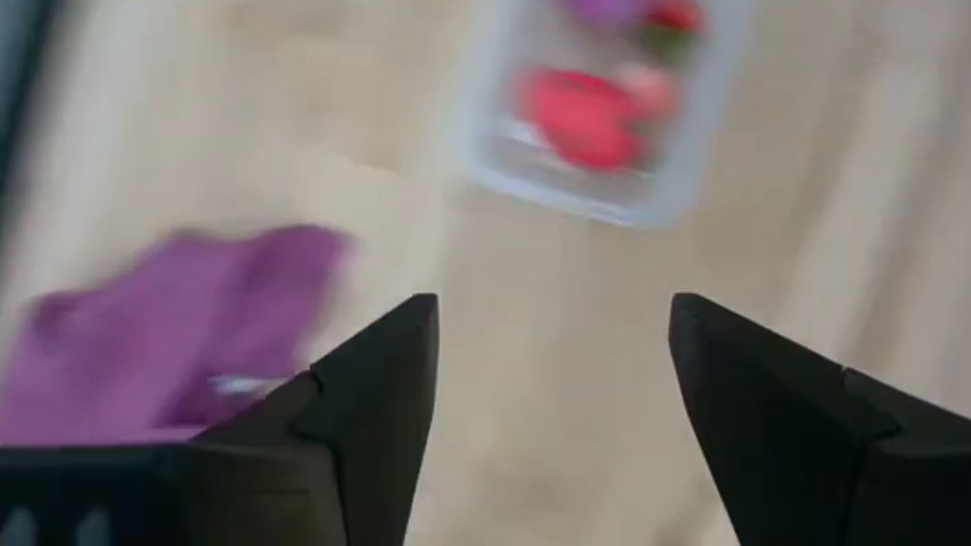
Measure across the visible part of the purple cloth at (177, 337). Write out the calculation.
Actual span ≈ 18.2 cm
Edge pixels: (15, 348), (311, 328)
Span in the image = √((311 - 15)² + (348 - 328)²) = 297 px
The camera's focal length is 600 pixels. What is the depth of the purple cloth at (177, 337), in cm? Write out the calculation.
Depth = focal length · actual span / span in the image = 600 · 18.2 / 297 = 36.8 cm
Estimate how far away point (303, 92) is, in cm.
37.9
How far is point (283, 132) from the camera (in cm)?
38.1
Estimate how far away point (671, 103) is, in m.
0.343
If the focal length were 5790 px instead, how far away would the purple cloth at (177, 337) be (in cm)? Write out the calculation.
Depth = focal length · actual span / span in the image = 5790 · 18.2 / 297 = 354.8 cm
